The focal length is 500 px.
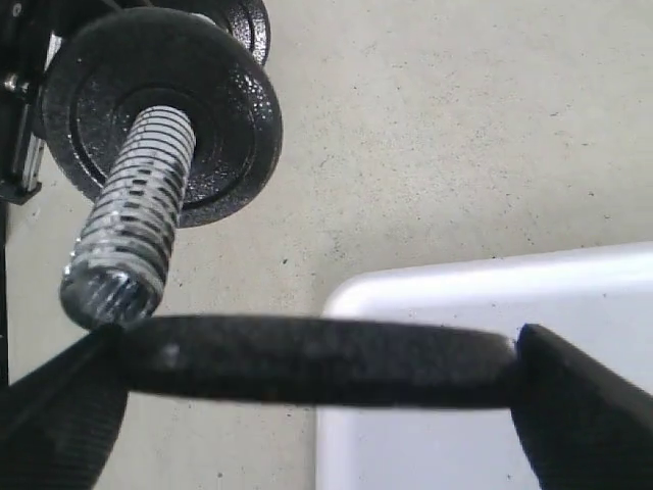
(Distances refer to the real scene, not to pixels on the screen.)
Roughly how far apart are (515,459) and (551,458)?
14.8cm

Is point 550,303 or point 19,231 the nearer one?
point 550,303

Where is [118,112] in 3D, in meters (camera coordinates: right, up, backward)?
(-0.063, 0.034, -0.156)

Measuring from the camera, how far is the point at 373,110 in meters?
0.315

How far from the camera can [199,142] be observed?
162mm

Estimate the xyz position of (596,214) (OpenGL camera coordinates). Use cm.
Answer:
(12.9, 0.4, -24.0)

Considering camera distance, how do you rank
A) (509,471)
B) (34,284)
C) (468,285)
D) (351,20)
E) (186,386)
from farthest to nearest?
(34,284) → (351,20) → (468,285) → (509,471) → (186,386)

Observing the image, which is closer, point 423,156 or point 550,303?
point 550,303

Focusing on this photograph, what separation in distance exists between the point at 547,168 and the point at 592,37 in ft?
0.254

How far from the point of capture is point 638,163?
0.240 meters

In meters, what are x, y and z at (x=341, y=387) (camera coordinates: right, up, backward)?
(0.003, -0.029, -0.090)

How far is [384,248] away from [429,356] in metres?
0.190

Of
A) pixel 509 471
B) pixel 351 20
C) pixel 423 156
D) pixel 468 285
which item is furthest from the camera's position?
pixel 351 20

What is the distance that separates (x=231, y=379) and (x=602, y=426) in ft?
0.200

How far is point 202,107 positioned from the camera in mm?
156

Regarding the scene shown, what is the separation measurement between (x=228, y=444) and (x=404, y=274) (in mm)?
139

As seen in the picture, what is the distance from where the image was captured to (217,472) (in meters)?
0.283

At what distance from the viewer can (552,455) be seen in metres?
0.092

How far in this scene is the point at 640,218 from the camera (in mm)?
232

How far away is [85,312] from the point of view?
104mm

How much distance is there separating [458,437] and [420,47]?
0.223 m

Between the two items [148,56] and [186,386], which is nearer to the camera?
[186,386]

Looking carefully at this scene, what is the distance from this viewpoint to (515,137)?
270mm
